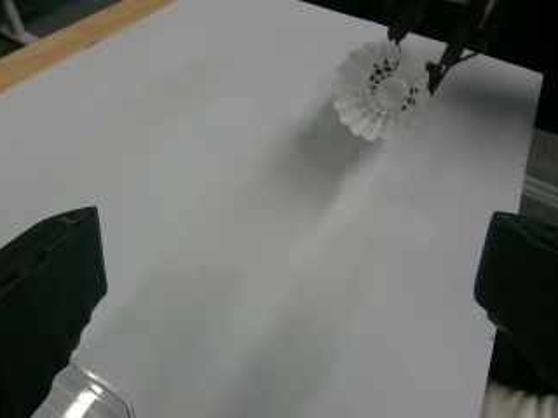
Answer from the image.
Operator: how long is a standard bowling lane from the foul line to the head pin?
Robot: it's 60 feet, or about 18.3 meters, from the foul line to the head pin.
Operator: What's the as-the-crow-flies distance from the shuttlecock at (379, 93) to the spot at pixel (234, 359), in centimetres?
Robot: About 22.8 cm.
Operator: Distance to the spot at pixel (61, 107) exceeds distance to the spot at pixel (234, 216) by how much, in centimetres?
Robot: About 6.2 cm.
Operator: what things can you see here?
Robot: a shuttlecock, a white tabletop, black gripper parts, a clear plastic item
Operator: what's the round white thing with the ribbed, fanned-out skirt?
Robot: a shuttlecock
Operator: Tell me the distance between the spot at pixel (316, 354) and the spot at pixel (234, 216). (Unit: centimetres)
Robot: About 12.3 cm.
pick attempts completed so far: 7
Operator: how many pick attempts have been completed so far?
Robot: 7 pick attempts have been completed so far.
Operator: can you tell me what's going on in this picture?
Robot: a dark gripper is holding a white shuttlecock over a white surface, with part of a clear plastic item at the bottom left and black gripper fingers at the sides.
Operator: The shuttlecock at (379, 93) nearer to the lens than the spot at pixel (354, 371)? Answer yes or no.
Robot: No.
